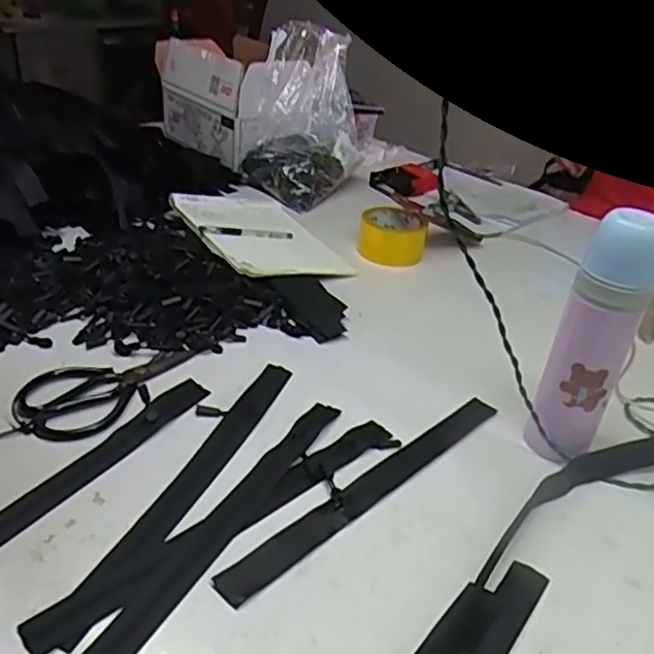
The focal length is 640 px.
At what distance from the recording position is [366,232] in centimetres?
96.3

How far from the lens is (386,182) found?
123.1 centimetres

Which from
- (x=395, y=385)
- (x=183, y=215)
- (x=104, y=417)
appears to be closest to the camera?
(x=104, y=417)

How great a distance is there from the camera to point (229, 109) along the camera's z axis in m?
1.18

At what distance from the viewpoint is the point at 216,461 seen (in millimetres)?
586

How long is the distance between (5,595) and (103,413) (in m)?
0.20

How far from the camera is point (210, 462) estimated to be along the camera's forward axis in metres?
0.58

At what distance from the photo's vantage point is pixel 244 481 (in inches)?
22.52

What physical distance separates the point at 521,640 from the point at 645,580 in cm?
13.1

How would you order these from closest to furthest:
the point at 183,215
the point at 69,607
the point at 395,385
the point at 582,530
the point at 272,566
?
1. the point at 69,607
2. the point at 272,566
3. the point at 582,530
4. the point at 395,385
5. the point at 183,215

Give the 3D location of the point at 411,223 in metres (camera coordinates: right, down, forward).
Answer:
(0.131, -0.161, 1.002)

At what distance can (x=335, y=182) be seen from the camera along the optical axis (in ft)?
3.84

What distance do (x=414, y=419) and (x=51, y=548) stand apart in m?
0.35

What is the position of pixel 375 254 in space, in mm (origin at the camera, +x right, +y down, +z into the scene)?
(74, -109, 969)

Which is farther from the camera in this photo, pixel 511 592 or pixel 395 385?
pixel 395 385

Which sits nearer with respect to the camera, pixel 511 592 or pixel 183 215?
pixel 511 592

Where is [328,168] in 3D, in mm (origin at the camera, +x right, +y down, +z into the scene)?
(3, -275, 1118)

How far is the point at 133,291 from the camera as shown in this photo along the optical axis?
772 millimetres

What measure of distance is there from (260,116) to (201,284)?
1.568 feet

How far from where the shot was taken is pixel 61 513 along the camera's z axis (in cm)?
52.1

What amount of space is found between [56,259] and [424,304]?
0.49 metres

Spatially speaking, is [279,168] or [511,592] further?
[279,168]

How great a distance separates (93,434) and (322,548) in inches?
9.66
